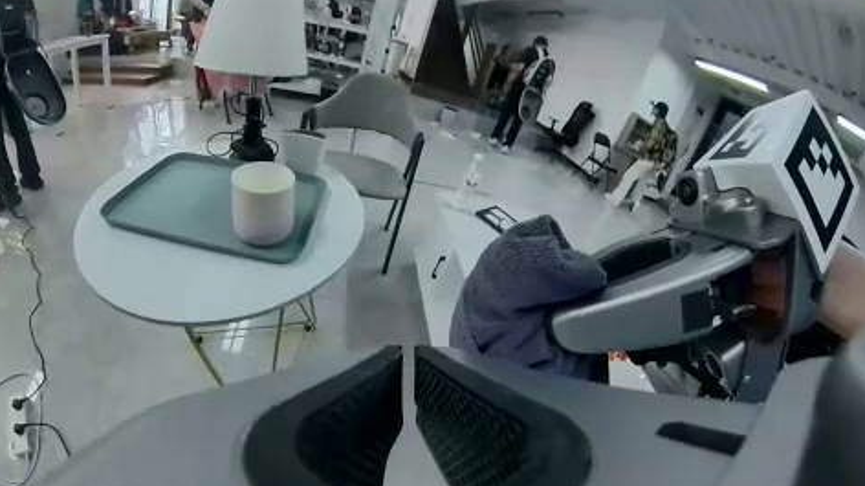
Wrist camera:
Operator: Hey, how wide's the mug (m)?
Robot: Roughly 0.081 meters
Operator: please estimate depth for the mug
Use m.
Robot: Roughly 0.325 meters
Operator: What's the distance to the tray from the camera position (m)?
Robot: Roughly 0.363 meters
